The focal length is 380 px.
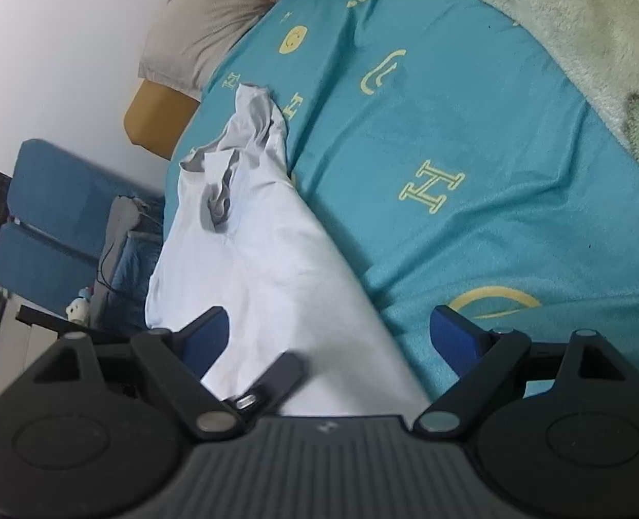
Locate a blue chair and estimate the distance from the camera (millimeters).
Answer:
(61, 211), 1265 millimeters

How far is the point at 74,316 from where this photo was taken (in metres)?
1.283

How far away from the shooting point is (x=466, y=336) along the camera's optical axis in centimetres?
10.4

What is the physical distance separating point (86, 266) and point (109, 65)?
834mm

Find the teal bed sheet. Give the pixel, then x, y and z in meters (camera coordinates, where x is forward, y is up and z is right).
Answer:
(477, 134), at (0.283, 0.100, 0.130)

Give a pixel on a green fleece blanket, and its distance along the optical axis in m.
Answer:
[580, 6], 0.135 m

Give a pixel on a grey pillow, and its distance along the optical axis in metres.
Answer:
(215, 16), 0.844 metres

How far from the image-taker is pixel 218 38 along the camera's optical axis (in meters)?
0.864

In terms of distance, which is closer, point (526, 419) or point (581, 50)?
point (526, 419)

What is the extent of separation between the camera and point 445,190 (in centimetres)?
28.7

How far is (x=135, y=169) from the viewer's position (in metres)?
1.315

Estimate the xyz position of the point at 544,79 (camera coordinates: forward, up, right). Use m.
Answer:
(0.236, 0.136, 0.175)

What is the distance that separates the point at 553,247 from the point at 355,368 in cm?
15.7

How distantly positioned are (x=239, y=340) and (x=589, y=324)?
330 mm

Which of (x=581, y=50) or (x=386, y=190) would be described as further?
(x=386, y=190)

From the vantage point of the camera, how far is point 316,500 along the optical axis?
4.4 centimetres

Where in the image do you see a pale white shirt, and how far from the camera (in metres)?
(272, 273), 0.383 metres

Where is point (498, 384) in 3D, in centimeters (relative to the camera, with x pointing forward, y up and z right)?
(6.8, -2.6, 3.6)

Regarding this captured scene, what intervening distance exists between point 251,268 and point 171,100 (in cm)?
86.9

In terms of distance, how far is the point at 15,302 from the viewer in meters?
0.754

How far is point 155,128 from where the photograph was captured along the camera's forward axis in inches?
42.92

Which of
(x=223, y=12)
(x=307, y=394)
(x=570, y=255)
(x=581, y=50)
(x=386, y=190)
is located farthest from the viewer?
(x=223, y=12)
